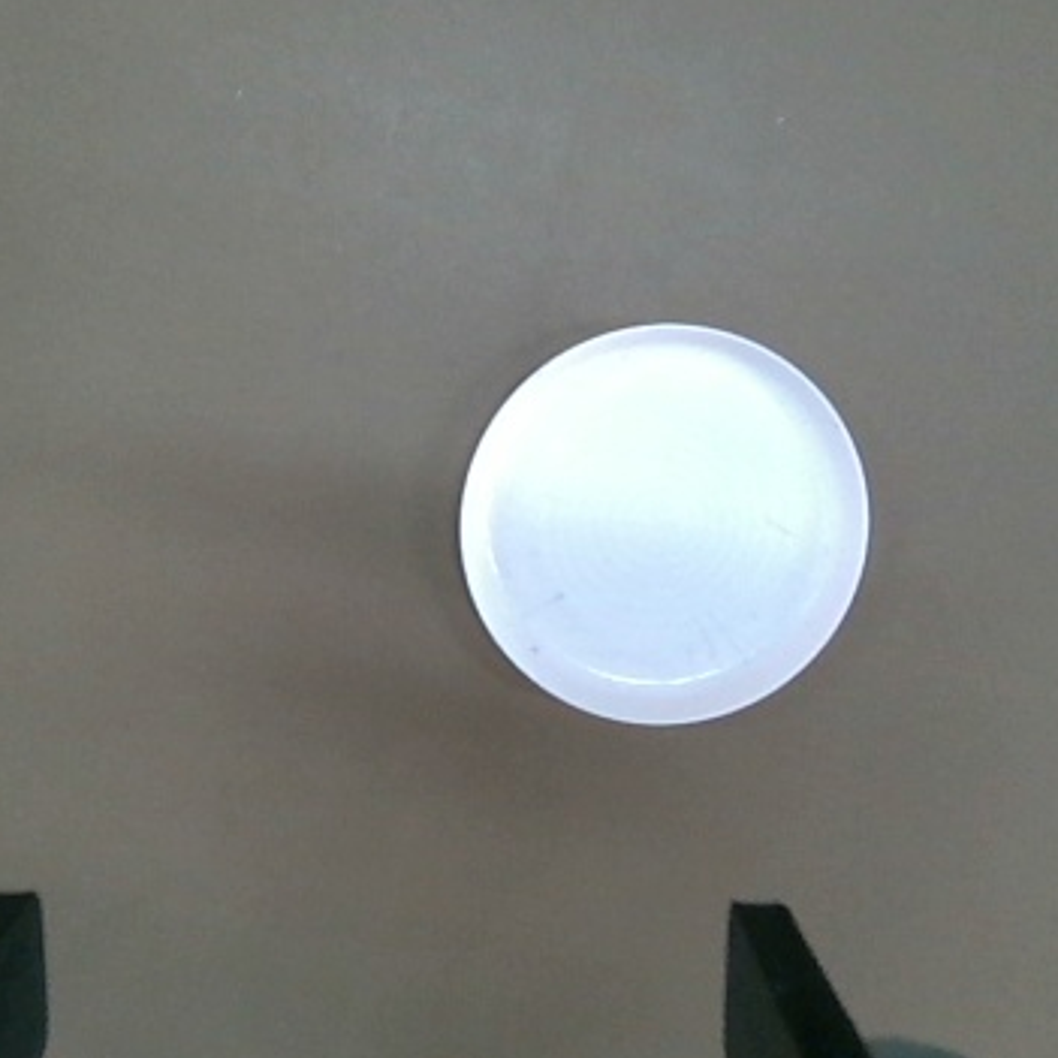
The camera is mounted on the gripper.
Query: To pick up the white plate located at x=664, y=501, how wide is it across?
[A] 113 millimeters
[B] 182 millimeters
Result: B
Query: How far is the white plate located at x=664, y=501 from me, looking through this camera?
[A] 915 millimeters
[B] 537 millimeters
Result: B
